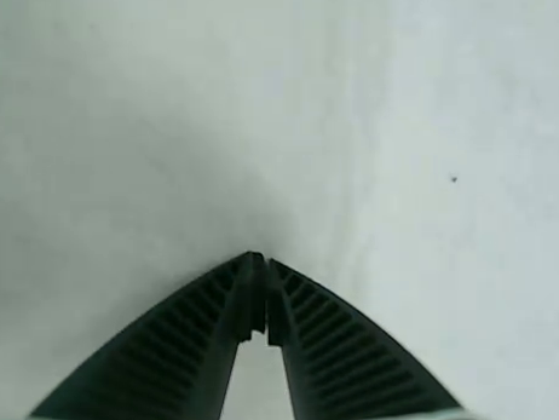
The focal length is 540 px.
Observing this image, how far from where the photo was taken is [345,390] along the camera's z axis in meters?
0.09

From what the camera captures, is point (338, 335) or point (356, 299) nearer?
point (338, 335)

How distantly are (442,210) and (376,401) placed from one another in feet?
0.16

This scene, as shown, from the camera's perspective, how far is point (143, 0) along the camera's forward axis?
0.344 ft

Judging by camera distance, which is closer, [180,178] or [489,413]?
[180,178]

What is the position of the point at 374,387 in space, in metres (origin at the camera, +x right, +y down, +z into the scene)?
(0.015, 0.029, 0.090)

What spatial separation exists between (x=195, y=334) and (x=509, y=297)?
74 mm

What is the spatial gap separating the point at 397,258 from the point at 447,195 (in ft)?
0.06

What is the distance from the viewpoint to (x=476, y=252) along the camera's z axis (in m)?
0.12

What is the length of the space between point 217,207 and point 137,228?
17 mm

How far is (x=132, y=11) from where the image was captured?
0.10 metres

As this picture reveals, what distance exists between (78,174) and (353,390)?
0.226 feet

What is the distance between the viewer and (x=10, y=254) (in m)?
0.12

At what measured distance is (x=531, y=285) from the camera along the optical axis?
12.6 centimetres

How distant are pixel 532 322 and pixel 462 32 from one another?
0.07 meters

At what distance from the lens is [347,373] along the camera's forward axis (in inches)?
3.63

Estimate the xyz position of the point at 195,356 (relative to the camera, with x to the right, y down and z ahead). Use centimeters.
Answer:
(-1.5, 2.5, 9.6)

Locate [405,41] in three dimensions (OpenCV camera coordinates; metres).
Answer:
(0.026, -0.034, 0.110)

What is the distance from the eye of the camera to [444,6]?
108mm

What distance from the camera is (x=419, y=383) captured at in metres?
0.09
